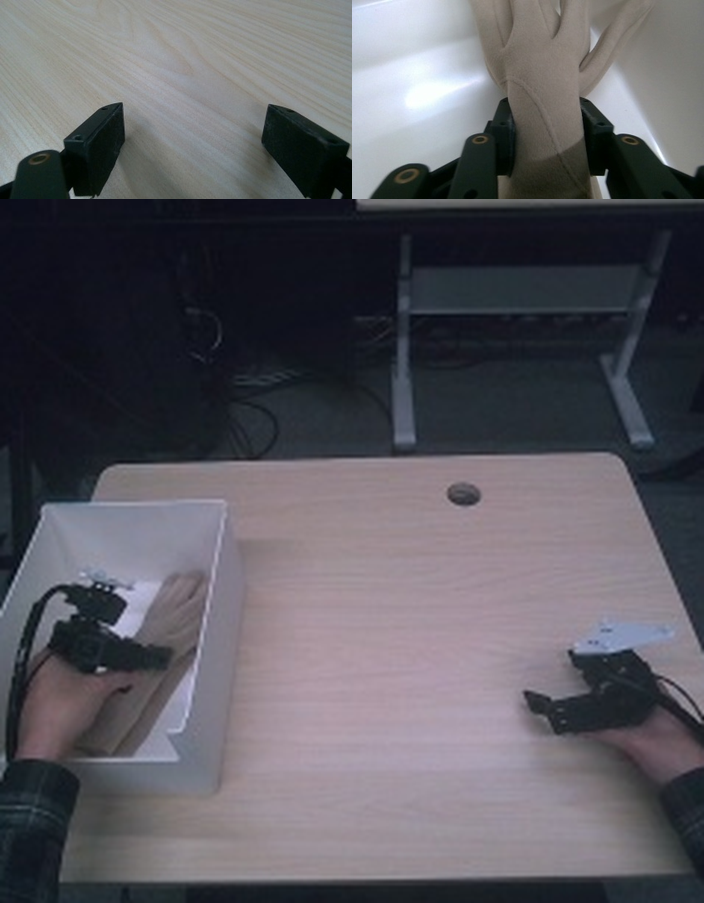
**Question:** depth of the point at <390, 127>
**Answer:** 134 mm

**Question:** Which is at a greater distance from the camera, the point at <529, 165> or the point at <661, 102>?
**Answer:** The point at <661, 102>

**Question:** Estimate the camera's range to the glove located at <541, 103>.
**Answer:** 80 mm

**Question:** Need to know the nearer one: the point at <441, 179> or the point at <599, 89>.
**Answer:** The point at <441, 179>

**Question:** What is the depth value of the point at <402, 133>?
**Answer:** 134 mm

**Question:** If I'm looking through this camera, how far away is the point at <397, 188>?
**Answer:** 52 mm

